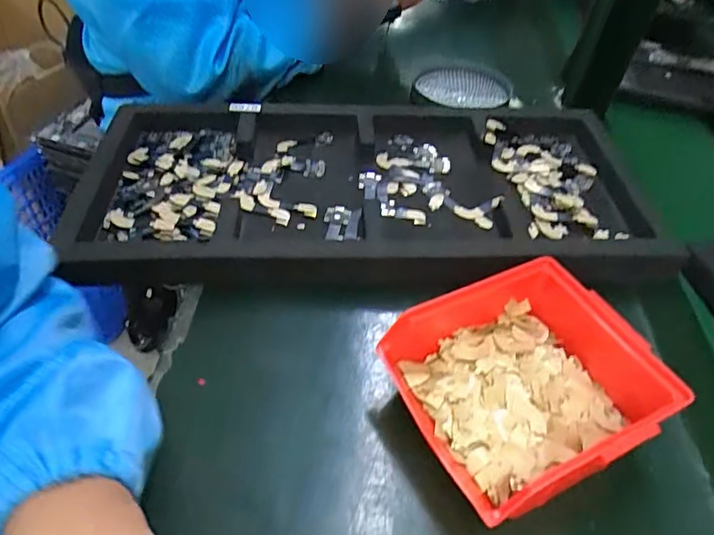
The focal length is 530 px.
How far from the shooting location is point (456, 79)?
61.6 cm

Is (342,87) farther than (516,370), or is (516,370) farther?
(342,87)

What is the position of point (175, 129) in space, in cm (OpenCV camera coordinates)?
(-18.3, -13.9, 53.2)

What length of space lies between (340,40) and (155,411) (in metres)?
0.68

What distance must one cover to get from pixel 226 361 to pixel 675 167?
0.58 m

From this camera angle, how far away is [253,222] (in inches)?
17.73

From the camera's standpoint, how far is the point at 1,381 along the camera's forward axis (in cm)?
25.4

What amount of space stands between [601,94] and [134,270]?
489 millimetres

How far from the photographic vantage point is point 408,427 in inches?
13.21

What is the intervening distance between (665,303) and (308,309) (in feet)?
0.87

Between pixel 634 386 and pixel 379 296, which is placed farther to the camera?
pixel 379 296

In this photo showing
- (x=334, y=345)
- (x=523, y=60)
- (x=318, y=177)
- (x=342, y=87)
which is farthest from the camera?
(x=523, y=60)

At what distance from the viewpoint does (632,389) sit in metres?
0.32

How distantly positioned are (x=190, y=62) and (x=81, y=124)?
2.453 ft

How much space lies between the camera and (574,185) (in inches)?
18.60

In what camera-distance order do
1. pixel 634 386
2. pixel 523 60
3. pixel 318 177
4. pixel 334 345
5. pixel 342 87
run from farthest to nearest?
1. pixel 523 60
2. pixel 342 87
3. pixel 318 177
4. pixel 334 345
5. pixel 634 386

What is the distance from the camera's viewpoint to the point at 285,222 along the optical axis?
17.98 inches

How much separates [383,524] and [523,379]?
0.395ft

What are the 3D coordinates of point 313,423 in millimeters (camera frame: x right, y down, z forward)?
(-28, 99, 335)

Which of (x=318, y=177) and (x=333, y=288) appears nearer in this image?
(x=333, y=288)

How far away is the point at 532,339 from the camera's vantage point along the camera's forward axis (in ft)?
1.14

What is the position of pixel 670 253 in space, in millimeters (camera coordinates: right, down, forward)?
(234, -10, 393)

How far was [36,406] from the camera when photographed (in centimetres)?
23.8
